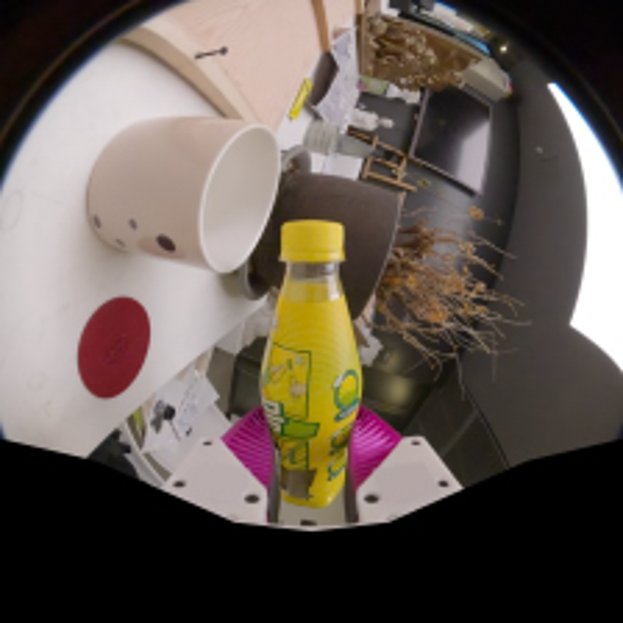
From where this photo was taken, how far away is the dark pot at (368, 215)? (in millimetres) 289
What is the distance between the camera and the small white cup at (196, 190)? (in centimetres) 7.5
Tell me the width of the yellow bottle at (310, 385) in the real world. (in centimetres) 4.3
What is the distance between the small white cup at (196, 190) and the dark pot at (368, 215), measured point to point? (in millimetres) 255
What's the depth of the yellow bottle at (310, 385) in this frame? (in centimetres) 10.1
